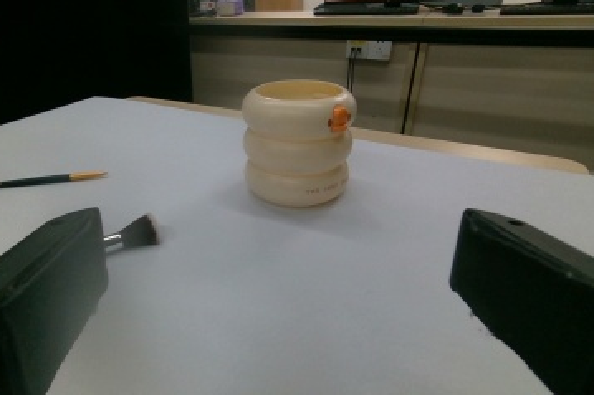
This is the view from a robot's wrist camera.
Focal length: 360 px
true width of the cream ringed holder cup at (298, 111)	9.6 cm
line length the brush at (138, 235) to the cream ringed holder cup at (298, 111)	16.2 cm
